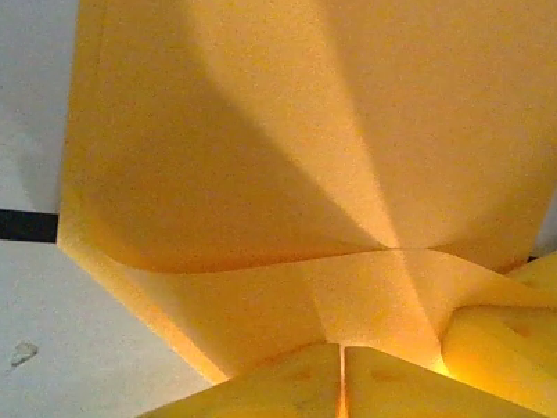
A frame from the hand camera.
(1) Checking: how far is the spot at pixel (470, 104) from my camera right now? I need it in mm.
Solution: 100 millimetres
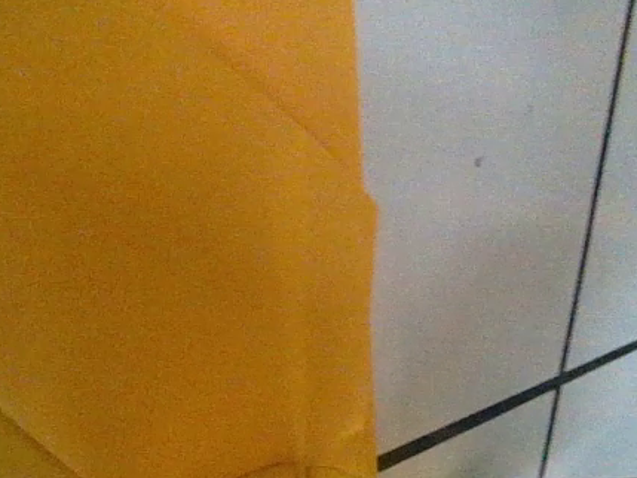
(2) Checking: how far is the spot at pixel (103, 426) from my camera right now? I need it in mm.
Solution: 66 millimetres
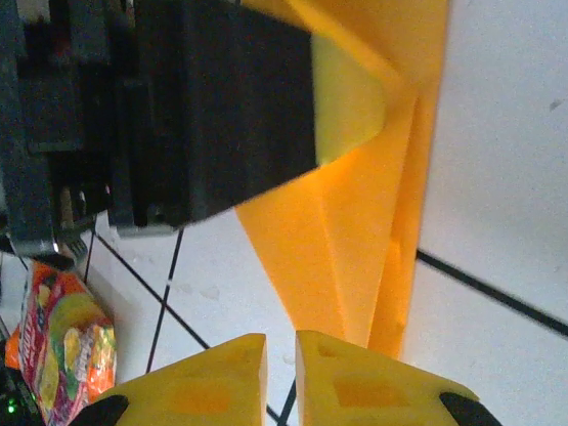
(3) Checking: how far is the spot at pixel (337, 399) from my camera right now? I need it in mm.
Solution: 63 millimetres
